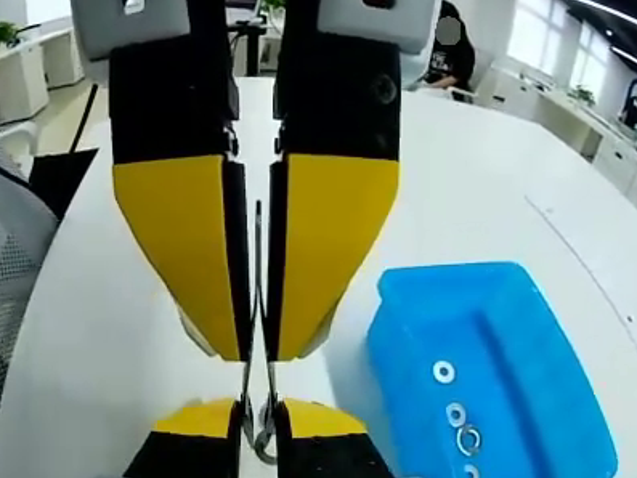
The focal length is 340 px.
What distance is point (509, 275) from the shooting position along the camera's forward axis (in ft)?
0.700

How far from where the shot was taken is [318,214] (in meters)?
0.061

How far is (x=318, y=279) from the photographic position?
6.7cm

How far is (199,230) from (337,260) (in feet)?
0.088

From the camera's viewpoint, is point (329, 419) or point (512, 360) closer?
point (329, 419)

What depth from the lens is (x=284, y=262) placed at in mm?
65

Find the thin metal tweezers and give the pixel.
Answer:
(257, 259)

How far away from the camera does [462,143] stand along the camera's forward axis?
1.775 feet

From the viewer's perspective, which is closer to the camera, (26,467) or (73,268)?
(26,467)

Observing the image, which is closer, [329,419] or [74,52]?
[329,419]

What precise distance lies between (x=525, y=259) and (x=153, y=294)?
13.93 inches

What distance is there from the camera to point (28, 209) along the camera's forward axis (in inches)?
7.95

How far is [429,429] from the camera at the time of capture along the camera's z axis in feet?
0.423

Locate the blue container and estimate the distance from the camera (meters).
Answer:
[544,324], 0.184 meters

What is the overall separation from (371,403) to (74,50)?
14.037ft

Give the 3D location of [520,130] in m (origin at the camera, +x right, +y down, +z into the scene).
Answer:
(0.551, -0.285, 0.759)

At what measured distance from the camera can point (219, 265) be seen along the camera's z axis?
6.3cm

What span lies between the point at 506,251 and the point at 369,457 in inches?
12.36

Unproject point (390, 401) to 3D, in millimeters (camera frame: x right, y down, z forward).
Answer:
(43, 89, 171)
